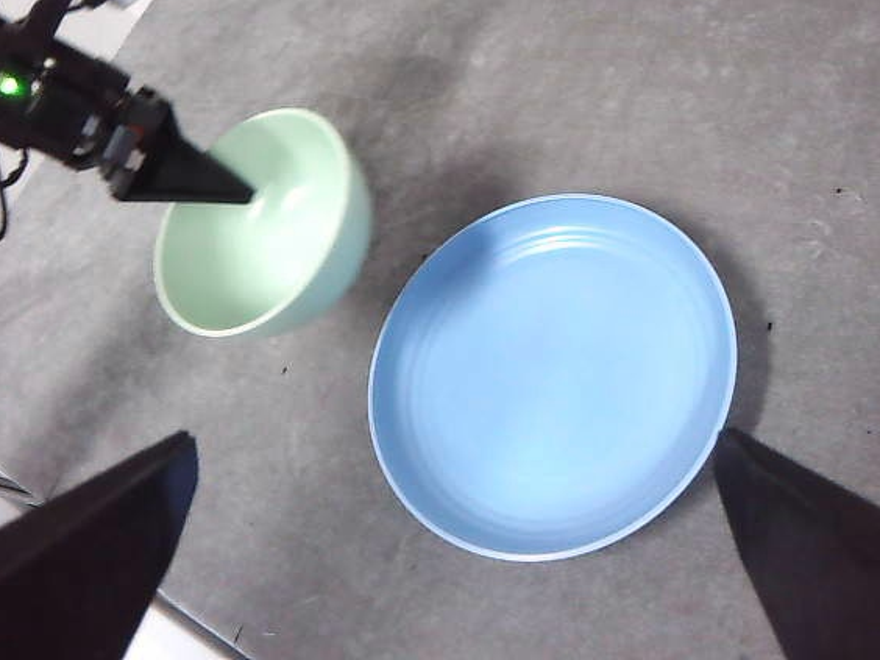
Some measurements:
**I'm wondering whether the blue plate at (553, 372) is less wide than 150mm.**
No

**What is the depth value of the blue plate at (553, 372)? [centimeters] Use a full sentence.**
The camera is separated from the blue plate at (553, 372) by 37.6cm.

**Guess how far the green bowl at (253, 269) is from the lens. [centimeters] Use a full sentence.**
Seen from the camera, the green bowl at (253, 269) lies at a depth of 42.1cm.

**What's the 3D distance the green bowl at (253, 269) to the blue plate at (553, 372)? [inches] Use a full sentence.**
A string stretched from the green bowl at (253, 269) to the blue plate at (553, 372) would measure 7.4in.

